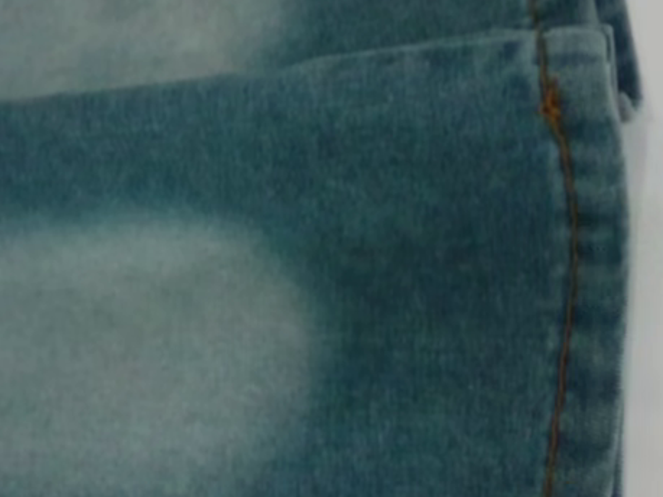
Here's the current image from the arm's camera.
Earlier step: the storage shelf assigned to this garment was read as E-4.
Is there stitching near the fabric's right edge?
Yes, a line of stitching runs along near the right edge.
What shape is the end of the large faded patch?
The end of the faded patch is rounded.
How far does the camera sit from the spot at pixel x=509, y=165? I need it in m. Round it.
0.22
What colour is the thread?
Orange-brown
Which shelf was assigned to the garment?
The garment was assigned to shelf E-4.
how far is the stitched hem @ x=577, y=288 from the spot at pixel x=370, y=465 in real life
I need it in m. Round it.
0.07
